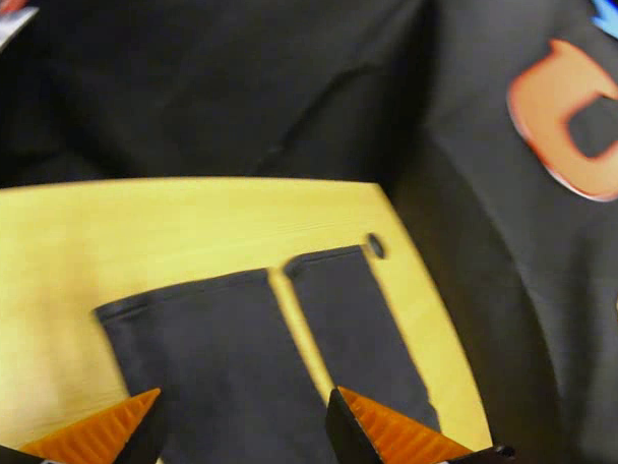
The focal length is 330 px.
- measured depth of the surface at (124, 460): 2.6 inches
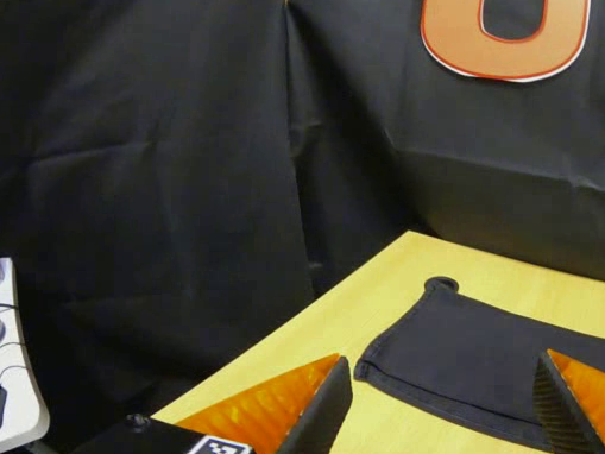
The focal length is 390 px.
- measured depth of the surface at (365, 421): 13.6 inches
